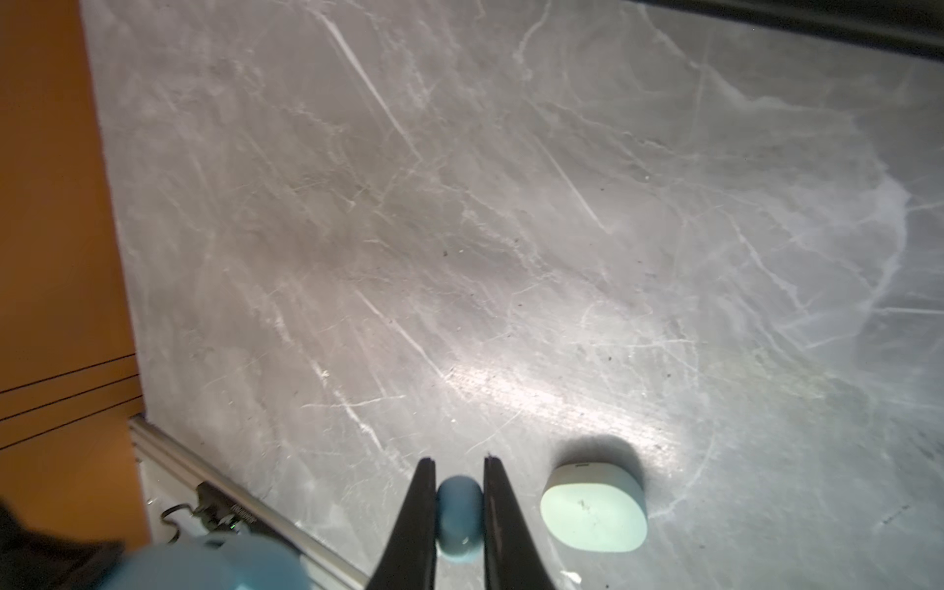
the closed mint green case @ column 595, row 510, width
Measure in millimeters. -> 59 mm
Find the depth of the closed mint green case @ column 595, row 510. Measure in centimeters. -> 18.8 cm
